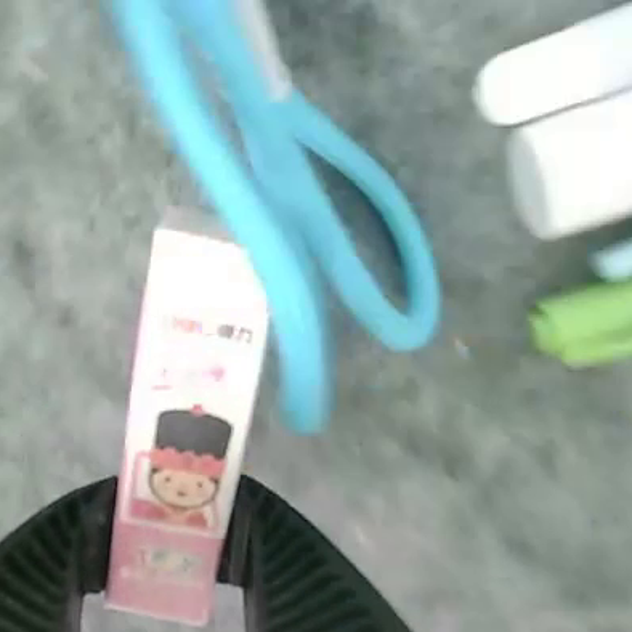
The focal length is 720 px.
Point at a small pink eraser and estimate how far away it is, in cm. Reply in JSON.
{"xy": [204, 321], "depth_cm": 10.4}
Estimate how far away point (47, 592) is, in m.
0.10
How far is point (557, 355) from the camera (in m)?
0.14
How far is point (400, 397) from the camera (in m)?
0.15
